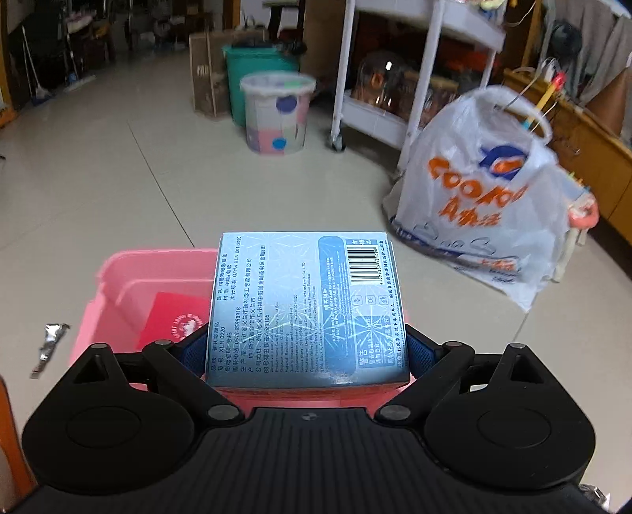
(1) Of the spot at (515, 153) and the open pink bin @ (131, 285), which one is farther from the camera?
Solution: The spot at (515, 153) is more distant.
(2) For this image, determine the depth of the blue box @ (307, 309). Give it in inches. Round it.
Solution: The blue box @ (307, 309) sits about 5 inches away.
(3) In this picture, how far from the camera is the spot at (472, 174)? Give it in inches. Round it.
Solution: Its depth is about 15 inches.
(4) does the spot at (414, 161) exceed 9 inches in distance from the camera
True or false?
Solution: true
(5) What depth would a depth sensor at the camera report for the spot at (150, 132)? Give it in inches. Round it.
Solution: Roughly 31 inches from the viewpoint.
